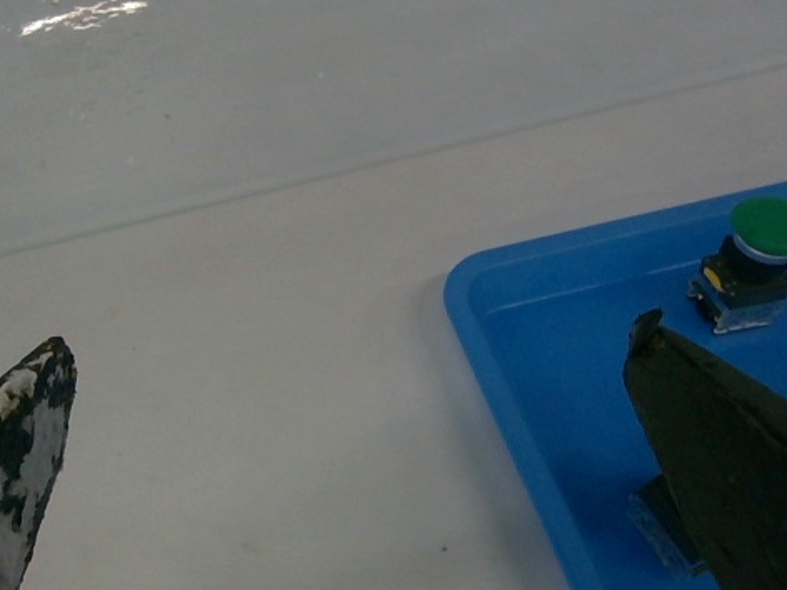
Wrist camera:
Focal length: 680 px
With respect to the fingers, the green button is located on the right.
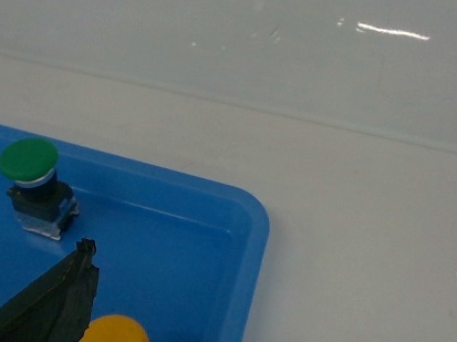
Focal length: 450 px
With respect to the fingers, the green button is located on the left.
